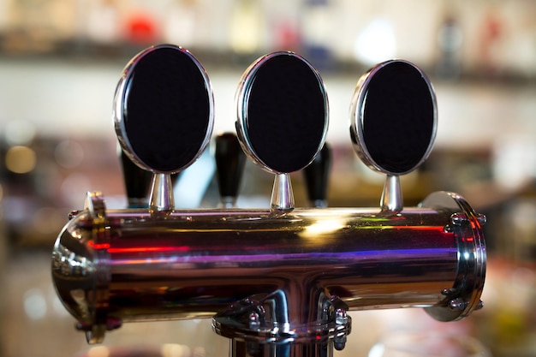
What is the real-world size of the stainless steel cylinder near (x=268, y=260) at its longest, in millimeters? Answer in a sentence.
End to end, the stainless steel cylinder near (x=268, y=260) spans about 345 millimetres.
Give the 3D distance separating the black oval tap badge near (x=163, y=110) and the stainless steel cylinder near (x=268, y=260). I need it in millimeters. Answer in a sentence.
The distance from the black oval tap badge near (x=163, y=110) to the stainless steel cylinder near (x=268, y=260) is 145 millimetres.
Tell me if the stainless steel cylinder near (x=268, y=260) would slide into a 50 millimetres opening without touching the sides.
no
check: width of the black oval tap badge near (x=163, y=110) < 40 millimetres?
no
How far is the stainless steel cylinder near (x=268, y=260) from where the picture was taken, in millimeters? Answer in a sentence.
The camera is separated from the stainless steel cylinder near (x=268, y=260) by 772 millimetres.
